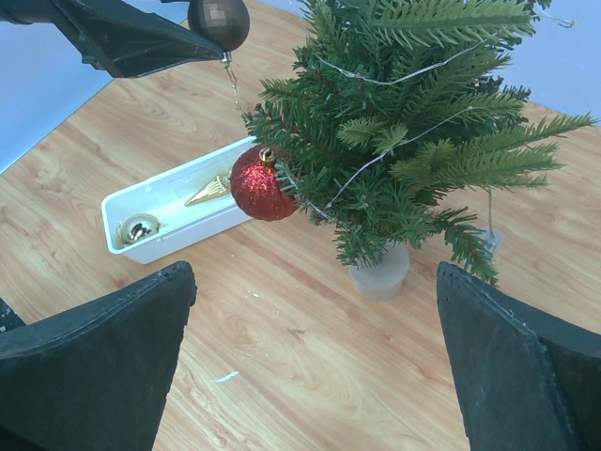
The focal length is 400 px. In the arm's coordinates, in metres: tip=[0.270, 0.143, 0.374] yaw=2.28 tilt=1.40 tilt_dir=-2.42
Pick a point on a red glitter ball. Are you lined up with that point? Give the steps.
Red glitter ball: at (256, 192)
Going straight down, the gripper lands at: (353, 396)
Error right in the image ≈ -0.054 m
Error up in the image ≈ 0.103 m
Image right, in the arm's axes = (cos(yaw), sin(yaw)) = (cos(2.28), sin(2.28)) = (-0.651, 0.759)
Image up, in the arm's axes = (-sin(yaw), cos(yaw)) = (-0.759, -0.651)
Move = error right * image right + error up * image up = -0.054 * (-0.651, 0.759) + 0.103 * (-0.759, -0.651) = (-0.043, -0.108) m
Goal = tip + move = (0.270, 0.143) + (-0.043, -0.108) = (0.227, 0.035) m
Length of the move = sqrt((-0.043)^2 + (-0.108)^2) = 0.116 m
Lined up (within 0.02 m)? 0.116 >= 0.02, so no
